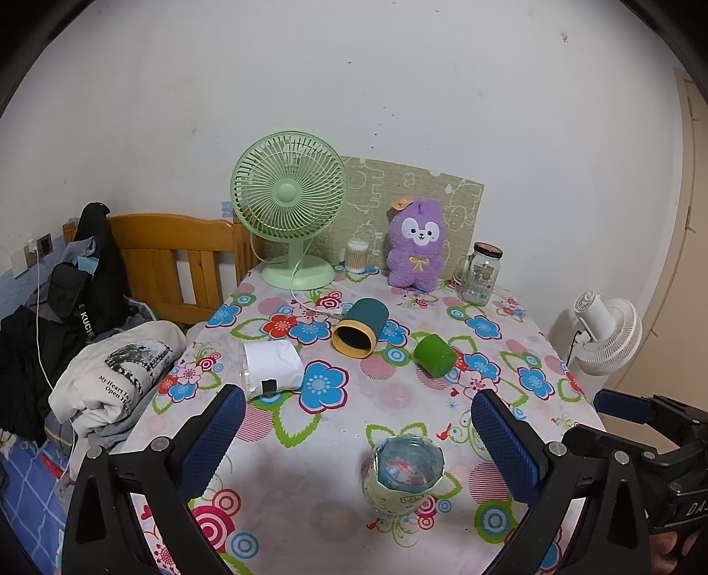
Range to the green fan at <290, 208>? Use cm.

I'd estimate 45.1cm.

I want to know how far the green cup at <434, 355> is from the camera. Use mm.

The camera is 376mm from the green cup at <434, 355>.

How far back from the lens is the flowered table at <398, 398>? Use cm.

Roughly 35.2cm from the viewpoint.

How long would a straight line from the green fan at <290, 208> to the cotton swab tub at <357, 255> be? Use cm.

I'd say 25.7cm.

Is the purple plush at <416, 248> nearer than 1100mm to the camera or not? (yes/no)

yes

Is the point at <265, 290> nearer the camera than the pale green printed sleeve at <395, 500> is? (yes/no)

no

